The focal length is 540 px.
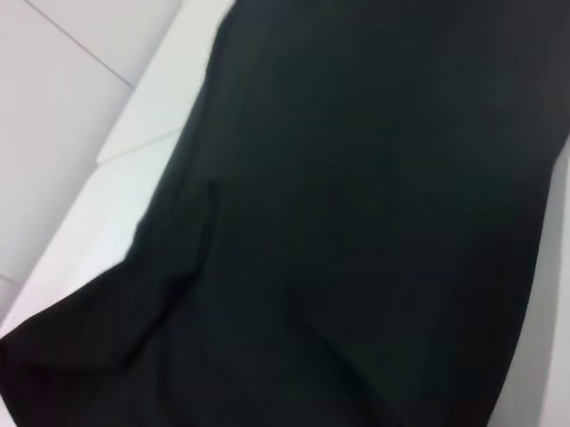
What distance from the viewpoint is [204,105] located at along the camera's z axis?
0.66 metres

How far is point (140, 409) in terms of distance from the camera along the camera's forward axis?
40.4cm

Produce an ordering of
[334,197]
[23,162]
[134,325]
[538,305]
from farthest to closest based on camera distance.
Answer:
[23,162]
[134,325]
[334,197]
[538,305]

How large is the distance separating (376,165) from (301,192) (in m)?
0.07

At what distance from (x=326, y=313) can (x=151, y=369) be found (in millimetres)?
169

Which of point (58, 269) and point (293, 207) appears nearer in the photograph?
point (293, 207)

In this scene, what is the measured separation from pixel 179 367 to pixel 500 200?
0.25m

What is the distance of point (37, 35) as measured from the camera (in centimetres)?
88.1

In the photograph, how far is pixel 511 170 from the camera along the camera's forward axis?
302 millimetres

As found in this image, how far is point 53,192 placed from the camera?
35.20 inches

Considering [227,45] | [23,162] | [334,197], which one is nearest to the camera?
[334,197]

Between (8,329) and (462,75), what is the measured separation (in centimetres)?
66.7

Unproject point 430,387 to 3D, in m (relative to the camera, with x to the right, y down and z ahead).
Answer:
(0.069, 0.085, 0.267)

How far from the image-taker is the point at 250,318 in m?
0.38

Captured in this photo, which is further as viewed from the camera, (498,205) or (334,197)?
(334,197)

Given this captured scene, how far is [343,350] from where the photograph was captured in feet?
1.01

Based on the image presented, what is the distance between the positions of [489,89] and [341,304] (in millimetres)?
163

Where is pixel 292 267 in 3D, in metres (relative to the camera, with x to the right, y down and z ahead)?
(0.001, 0.037, 0.379)

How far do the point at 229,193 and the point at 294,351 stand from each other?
0.660 ft

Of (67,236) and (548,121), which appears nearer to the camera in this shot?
(548,121)

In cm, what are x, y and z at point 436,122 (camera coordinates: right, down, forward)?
(9.6, -6.1, 35.7)

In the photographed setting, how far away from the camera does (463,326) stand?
0.904 ft

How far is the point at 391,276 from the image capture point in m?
0.32
